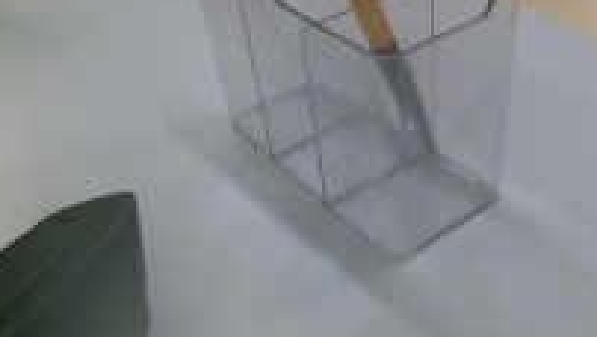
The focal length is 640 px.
**I need the actual distance from the spot at pixel (527, 33) to the spot at pixel (480, 140), not the on-screen one.
a) 3.7 inches b) 10.3 inches c) 6.2 inches**
c

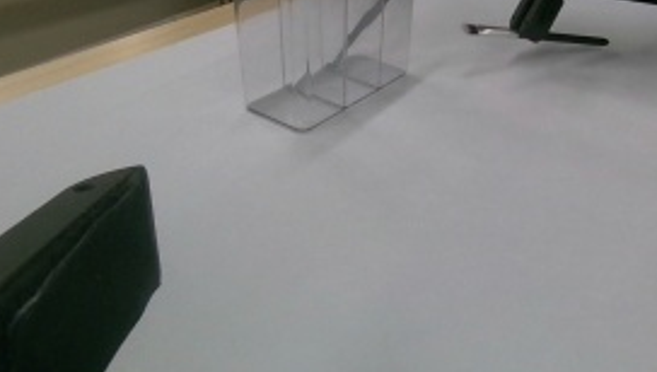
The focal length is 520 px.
**I need the actual distance from the spot at pixel (549, 146) to the spot at pixel (382, 281), not the on-screen one.
a) 3.2 inches b) 6.4 inches c) 12.8 inches**
b

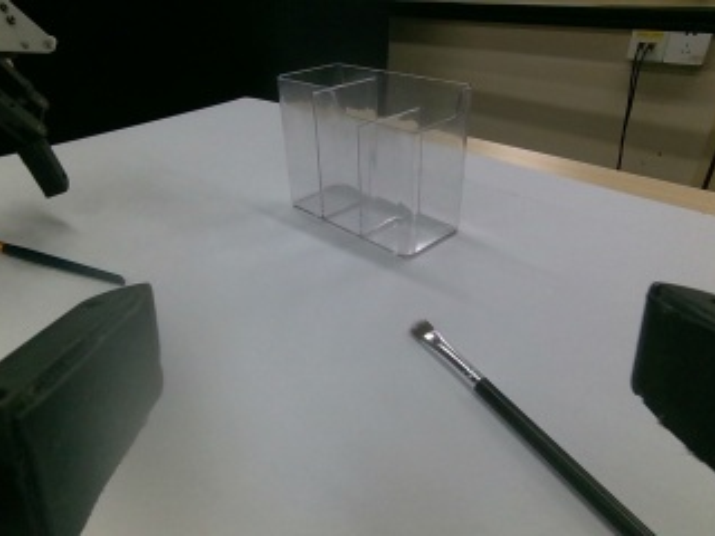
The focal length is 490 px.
**I need the actual distance from the spot at pixel (284, 436) to the spot at pixel (48, 286), not the on-screen one.
a) 3.8 inches b) 8.0 inches**
b

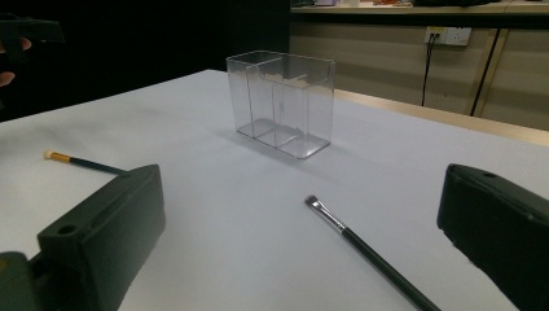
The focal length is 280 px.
**I need the actual distance from the spot at pixel (174, 169) to the spot at pixel (233, 23), not the on-screen one.
a) 21.6 inches b) 42.9 inches**
b

